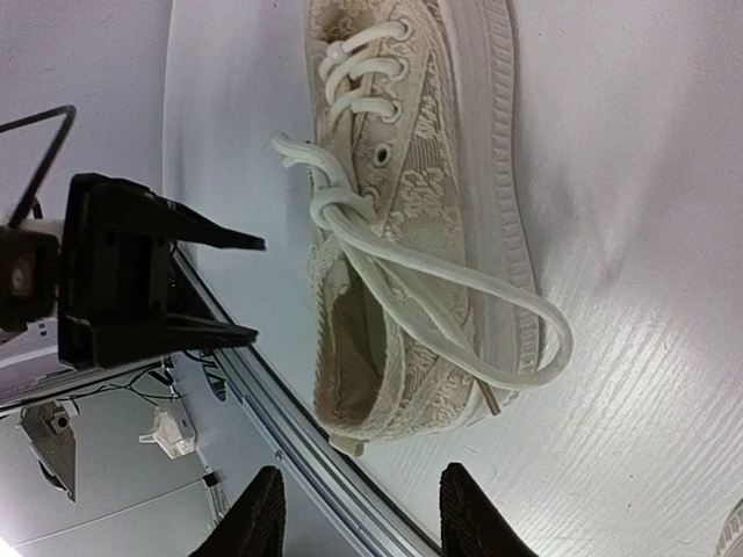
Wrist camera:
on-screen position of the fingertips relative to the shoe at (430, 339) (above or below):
below
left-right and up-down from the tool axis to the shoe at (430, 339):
18 millimetres to the right / 19 millimetres up
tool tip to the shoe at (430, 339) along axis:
37 millimetres
